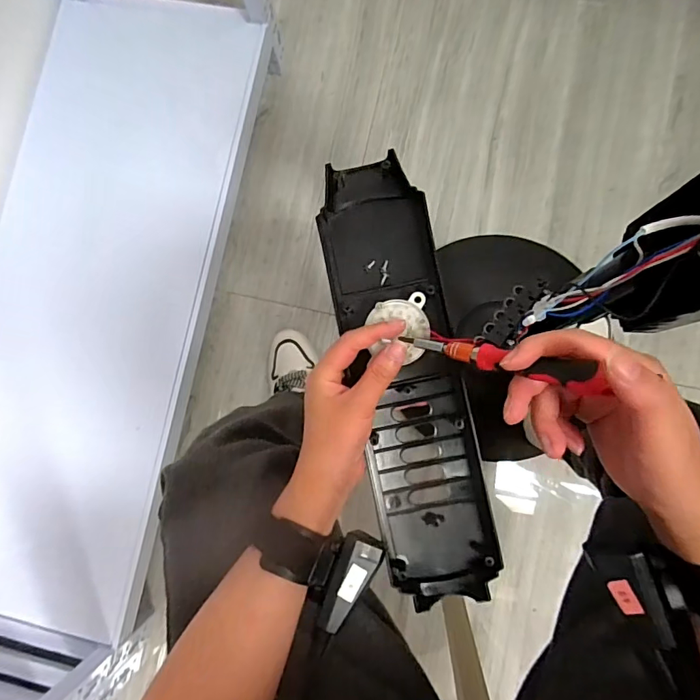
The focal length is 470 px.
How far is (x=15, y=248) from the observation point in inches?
33.47

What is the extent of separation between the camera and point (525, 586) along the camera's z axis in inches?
32.58

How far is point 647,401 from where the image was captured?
0.706 ft

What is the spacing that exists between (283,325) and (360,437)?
0.589m

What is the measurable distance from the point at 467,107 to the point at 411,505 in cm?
83.3

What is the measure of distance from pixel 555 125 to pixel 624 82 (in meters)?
0.155

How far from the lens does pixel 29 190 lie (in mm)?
853

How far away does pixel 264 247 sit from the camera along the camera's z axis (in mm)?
927

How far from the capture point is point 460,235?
0.909 metres

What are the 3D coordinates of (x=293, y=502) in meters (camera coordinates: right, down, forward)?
(-0.041, 0.110, 0.338)

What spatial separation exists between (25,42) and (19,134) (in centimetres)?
15.8

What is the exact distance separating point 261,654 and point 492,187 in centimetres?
85.9

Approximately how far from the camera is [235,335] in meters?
0.912

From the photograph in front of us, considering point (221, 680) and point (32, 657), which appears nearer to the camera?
point (221, 680)

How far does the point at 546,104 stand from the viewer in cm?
91.7

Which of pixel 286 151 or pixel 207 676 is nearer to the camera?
pixel 207 676

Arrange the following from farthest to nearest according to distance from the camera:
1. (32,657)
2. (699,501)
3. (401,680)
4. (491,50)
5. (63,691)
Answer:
(491,50) → (32,657) → (63,691) → (401,680) → (699,501)

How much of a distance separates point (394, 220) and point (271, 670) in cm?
34.7

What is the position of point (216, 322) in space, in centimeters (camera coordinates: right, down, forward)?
(-26.1, -5.4, 91.6)

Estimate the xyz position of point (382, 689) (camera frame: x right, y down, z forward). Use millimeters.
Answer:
(26, 263, 362)

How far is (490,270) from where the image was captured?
0.897m

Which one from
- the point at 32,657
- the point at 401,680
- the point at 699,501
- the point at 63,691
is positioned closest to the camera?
the point at 699,501
